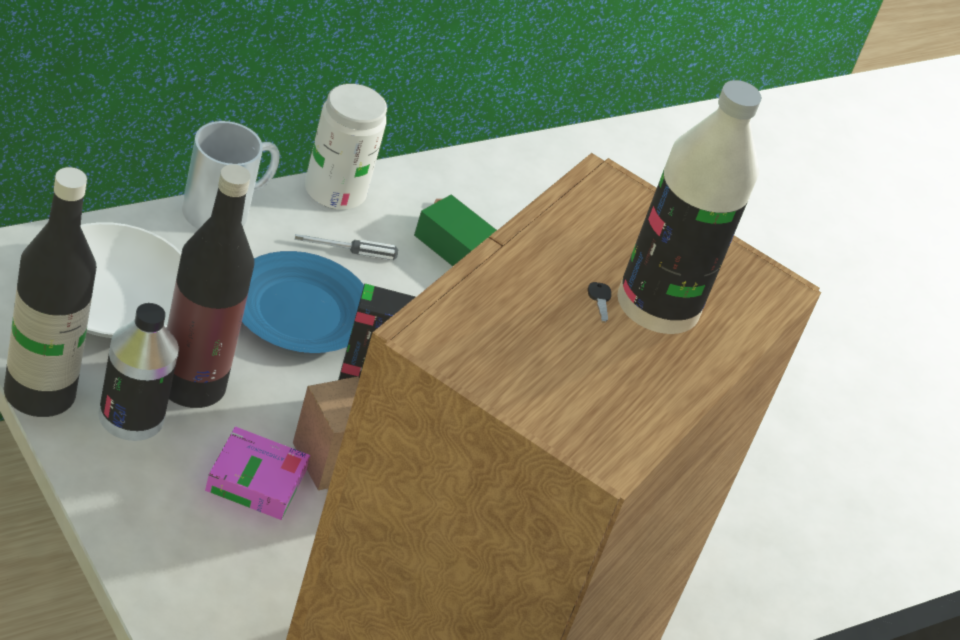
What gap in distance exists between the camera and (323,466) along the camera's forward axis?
2.353 m

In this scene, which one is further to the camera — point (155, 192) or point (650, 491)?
point (155, 192)

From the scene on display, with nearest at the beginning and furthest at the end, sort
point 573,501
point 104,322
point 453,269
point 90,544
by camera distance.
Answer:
1. point 573,501
2. point 453,269
3. point 90,544
4. point 104,322

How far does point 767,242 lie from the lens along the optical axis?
2857 mm

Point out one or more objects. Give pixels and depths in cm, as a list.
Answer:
- bottle (693, 216): 171.3 cm

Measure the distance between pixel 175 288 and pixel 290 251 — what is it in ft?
0.948

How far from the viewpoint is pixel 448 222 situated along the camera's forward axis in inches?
105.37

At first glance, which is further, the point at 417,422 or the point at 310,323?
the point at 310,323

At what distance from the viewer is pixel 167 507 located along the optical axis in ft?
7.584

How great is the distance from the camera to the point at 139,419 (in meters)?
2.344

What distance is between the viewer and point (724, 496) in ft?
6.690

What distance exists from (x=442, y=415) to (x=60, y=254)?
2.143ft

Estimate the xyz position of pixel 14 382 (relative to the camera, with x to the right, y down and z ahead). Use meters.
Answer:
(-0.483, 0.065, 2.338)

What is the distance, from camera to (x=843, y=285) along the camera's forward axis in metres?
2.831

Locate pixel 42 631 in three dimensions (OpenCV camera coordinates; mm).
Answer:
(-600, 427, 3087)

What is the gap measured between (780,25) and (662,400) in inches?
77.82

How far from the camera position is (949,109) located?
10.399ft

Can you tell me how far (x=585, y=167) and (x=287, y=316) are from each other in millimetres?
707
